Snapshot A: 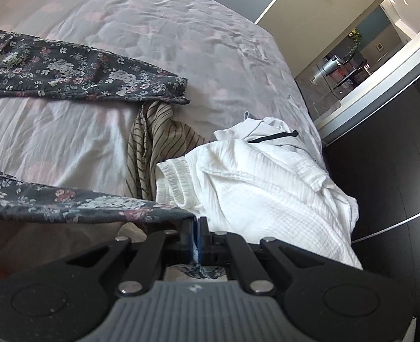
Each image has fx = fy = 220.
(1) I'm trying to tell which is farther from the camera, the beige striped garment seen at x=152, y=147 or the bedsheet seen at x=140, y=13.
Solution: bedsheet
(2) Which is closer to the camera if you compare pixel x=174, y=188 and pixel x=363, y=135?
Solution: pixel x=174, y=188
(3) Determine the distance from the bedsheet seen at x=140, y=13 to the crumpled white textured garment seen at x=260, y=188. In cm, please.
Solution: 64.6
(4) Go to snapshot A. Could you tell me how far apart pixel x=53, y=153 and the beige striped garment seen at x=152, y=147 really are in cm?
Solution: 16.2
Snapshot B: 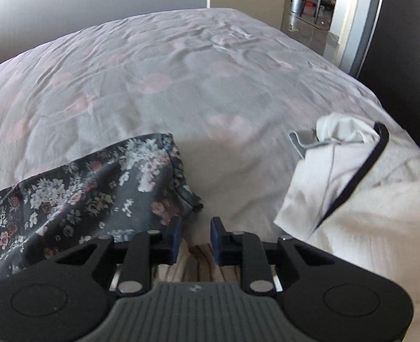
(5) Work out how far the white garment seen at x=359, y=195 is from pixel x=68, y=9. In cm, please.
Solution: 185.5
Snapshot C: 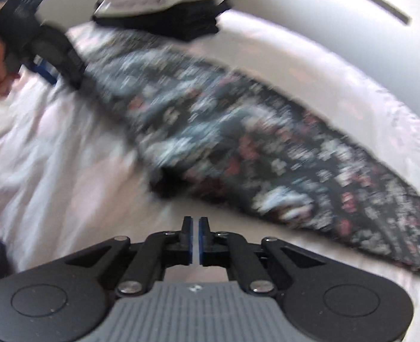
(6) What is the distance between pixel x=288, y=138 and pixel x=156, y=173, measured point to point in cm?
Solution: 18.3
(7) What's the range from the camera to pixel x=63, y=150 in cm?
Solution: 20.7
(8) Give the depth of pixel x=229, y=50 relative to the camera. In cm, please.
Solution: 49.5
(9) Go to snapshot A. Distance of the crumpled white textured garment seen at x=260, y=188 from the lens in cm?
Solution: 33.3
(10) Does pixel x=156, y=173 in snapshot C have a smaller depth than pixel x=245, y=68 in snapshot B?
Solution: Yes
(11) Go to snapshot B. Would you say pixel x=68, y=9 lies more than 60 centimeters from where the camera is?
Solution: Yes
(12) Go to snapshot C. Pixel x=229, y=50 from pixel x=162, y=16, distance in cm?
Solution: 18.5
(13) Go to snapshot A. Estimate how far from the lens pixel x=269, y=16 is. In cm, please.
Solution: 153.3
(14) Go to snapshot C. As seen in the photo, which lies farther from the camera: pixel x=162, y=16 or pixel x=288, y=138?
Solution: pixel x=162, y=16
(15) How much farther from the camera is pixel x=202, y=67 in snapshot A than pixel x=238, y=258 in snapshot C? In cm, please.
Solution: 48.2
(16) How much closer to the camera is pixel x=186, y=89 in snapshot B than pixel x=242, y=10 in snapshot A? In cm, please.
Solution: 117.2
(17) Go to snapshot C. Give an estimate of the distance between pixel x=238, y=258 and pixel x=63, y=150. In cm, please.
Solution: 22.2
